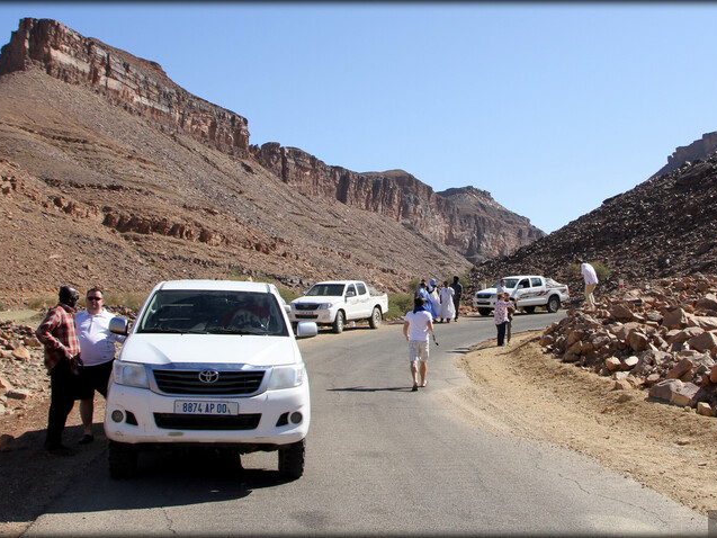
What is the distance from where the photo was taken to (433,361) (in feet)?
52.5

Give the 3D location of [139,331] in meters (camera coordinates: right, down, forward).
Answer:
(-2.20, 0.63, 6.65)

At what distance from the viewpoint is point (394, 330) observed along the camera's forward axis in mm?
24475

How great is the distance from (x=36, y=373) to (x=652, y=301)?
14050 mm

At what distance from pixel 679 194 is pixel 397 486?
143ft

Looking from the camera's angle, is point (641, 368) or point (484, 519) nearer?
point (484, 519)

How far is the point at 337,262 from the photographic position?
75.5m

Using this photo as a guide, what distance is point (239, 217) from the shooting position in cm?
7302

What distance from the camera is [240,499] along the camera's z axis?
5411 mm

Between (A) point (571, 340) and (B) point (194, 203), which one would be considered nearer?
(A) point (571, 340)

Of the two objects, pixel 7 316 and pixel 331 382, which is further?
pixel 7 316

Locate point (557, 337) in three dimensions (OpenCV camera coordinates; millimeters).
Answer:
(4850, 1658, 15859)

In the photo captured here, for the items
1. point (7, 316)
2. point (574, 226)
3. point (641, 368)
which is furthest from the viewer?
point (574, 226)

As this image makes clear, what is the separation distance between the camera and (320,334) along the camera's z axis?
73.9 ft

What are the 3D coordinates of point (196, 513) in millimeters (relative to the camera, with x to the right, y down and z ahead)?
(-1232, 1865, 5030)

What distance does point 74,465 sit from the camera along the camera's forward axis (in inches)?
255

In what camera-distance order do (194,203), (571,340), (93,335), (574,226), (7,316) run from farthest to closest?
(194,203) → (574,226) → (7,316) → (571,340) → (93,335)

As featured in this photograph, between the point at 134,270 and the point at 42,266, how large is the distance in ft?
22.9

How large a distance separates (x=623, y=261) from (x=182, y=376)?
36375mm

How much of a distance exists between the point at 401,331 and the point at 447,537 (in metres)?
19.1

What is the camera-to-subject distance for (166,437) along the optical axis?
552 centimetres

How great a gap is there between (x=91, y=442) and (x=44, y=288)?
33.7 m

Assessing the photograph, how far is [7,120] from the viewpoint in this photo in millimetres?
63335
